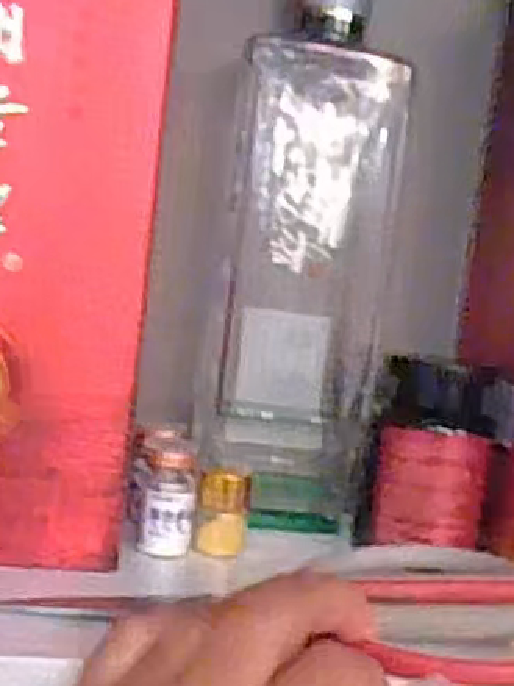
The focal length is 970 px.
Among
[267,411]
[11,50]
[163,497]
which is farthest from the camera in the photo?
[267,411]

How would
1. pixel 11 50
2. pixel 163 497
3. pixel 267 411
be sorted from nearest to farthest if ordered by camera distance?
1. pixel 11 50
2. pixel 163 497
3. pixel 267 411

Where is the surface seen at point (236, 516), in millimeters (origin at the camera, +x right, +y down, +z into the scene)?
(-8, 70, 389)

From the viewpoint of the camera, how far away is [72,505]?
34.8cm

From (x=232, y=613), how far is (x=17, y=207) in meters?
0.15

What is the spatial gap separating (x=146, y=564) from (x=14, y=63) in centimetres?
18.7

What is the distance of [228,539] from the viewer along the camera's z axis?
387 millimetres

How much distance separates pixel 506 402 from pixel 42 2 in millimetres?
235

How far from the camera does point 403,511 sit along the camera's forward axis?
1.299 ft

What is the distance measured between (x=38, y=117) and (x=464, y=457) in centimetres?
21.2

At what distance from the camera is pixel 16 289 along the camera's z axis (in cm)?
33.6

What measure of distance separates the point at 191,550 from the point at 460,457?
4.63 inches

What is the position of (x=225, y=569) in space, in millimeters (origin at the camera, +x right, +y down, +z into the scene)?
(-13, 91, 385)

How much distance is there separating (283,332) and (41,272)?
14.7cm

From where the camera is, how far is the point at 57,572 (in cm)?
34.4

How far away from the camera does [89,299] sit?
341mm

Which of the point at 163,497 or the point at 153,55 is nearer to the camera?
the point at 153,55

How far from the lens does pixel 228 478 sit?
0.39 metres

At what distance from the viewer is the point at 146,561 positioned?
37.7 cm

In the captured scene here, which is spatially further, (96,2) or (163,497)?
(163,497)

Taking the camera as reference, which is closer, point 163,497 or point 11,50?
point 11,50

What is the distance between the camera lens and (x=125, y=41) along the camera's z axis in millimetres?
336

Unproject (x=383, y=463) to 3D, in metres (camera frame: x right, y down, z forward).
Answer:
(0.053, 0.050, 0.404)
